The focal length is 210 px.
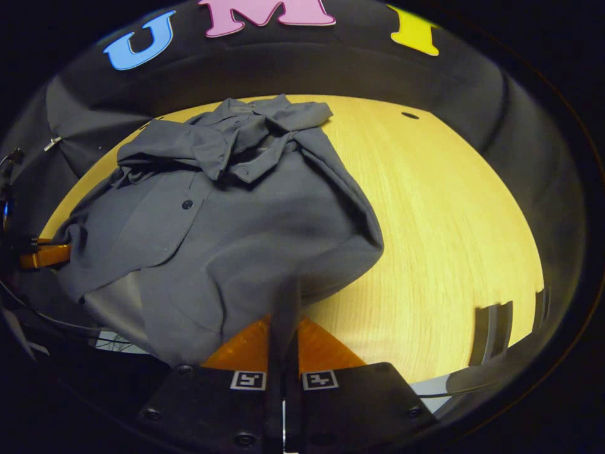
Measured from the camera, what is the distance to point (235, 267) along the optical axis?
169mm

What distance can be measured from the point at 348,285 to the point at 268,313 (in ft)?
0.231

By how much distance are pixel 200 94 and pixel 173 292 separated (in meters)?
0.772

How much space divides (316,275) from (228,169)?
0.521 feet

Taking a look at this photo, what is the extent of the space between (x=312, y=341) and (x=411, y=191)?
23.4cm

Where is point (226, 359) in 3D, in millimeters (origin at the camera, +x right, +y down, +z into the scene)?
(-36, 76, 76)

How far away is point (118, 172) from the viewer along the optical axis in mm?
247

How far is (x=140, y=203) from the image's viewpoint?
0.227 metres

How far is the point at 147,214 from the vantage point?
0.212 metres

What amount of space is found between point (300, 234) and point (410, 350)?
0.524 feet

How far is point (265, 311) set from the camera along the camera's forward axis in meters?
0.143

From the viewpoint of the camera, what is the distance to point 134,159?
0.227 m

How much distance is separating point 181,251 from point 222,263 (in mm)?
54

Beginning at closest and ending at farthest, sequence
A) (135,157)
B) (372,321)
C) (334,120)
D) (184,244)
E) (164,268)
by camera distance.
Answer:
(372,321), (164,268), (184,244), (135,157), (334,120)

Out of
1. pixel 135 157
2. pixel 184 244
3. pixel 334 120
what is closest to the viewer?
pixel 184 244

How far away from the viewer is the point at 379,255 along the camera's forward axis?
0.175 m

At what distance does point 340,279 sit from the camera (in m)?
0.163

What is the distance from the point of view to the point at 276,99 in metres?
0.445

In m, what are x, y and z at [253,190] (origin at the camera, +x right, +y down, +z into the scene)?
(-0.057, -0.049, 0.231)

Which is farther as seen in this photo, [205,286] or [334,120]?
[334,120]

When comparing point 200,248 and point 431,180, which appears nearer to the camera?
point 200,248

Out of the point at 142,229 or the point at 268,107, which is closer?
the point at 142,229

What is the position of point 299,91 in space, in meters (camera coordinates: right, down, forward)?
(0.005, -0.523, 0.543)
